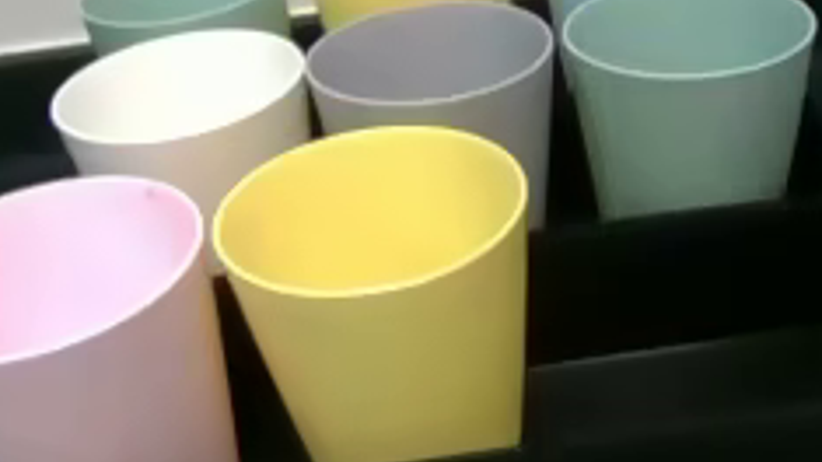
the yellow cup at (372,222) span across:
2.5 inches
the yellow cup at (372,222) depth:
11.8 inches
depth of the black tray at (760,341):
13.8 inches
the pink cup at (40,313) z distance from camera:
11.7 inches
